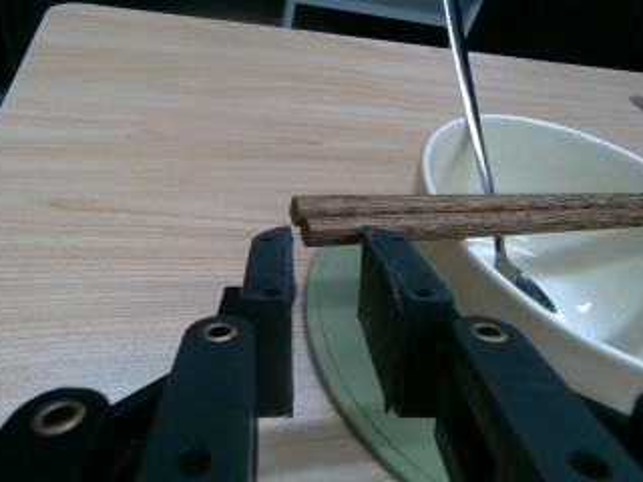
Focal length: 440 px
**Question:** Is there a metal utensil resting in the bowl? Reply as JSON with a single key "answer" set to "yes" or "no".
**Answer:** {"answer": "yes"}

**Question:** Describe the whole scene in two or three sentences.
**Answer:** A dark two-fingered gripper reaches over a light wood-grain table toward a pair of brown wooden chopsticks. The chopsticks lie across a white bowl that has a metal spoon in it. A flat, round green item sits on the table beneath the bowl.

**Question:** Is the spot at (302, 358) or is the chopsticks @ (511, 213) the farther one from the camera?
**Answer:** the spot at (302, 358)

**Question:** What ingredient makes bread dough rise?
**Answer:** Yeast

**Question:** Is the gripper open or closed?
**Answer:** The gripper is open.

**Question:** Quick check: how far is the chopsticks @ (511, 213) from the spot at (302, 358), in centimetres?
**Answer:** 8.9 centimeters

